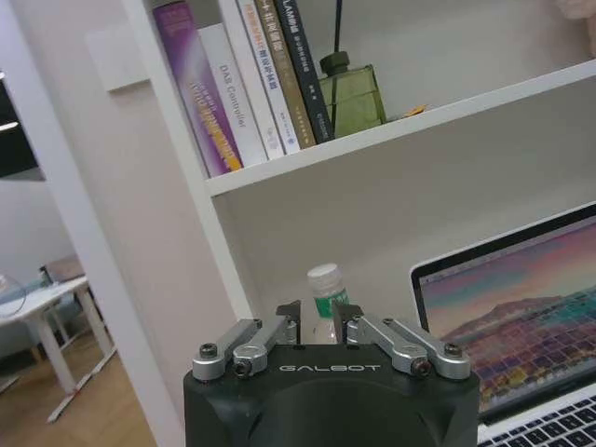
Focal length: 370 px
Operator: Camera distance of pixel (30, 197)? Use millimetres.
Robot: 4425 mm
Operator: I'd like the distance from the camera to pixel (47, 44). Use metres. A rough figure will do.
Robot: 0.56 m
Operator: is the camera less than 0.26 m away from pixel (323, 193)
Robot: no
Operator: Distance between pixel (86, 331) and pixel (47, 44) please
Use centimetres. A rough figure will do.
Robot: 401 cm
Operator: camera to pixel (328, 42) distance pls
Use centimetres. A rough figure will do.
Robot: 62 cm
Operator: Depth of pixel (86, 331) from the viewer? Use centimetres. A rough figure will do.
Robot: 384 cm
